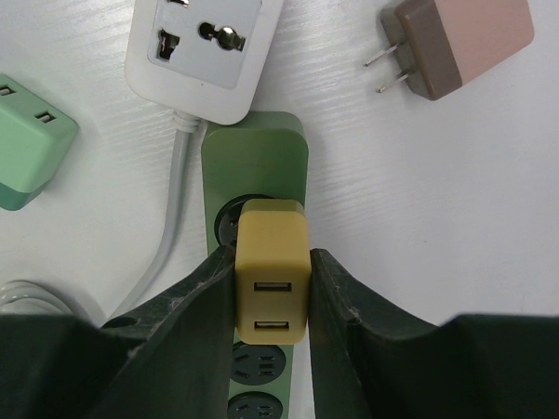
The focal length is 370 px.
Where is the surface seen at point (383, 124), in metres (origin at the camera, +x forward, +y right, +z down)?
(0.175, 0.050, -0.041)

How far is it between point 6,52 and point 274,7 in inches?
4.71

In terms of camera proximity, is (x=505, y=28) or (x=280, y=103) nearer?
(x=505, y=28)

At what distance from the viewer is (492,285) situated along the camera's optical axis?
0.740 feet

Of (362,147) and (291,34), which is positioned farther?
(362,147)

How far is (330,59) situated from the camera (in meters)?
0.161

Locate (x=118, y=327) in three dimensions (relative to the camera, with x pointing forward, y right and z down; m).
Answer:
(0.067, -0.030, 0.022)

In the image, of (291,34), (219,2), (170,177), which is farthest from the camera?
(170,177)

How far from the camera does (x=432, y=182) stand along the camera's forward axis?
19.1 cm

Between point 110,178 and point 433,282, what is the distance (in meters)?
0.194

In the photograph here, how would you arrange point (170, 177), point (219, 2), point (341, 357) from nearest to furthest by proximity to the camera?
1. point (341, 357)
2. point (219, 2)
3. point (170, 177)

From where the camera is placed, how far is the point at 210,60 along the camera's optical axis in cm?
13.1

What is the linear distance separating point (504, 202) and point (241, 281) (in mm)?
157

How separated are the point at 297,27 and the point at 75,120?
0.360 feet

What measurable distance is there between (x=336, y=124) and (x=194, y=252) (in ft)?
0.337

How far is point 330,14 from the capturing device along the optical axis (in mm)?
152

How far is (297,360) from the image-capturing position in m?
0.250

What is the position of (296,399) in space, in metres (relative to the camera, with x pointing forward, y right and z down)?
(0.270, 0.012, 0.141)

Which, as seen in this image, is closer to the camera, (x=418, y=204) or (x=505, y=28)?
(x=505, y=28)

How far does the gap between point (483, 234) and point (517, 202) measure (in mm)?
25

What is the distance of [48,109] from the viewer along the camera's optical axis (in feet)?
0.525

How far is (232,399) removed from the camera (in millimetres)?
226

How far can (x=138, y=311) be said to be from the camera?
0.079 meters
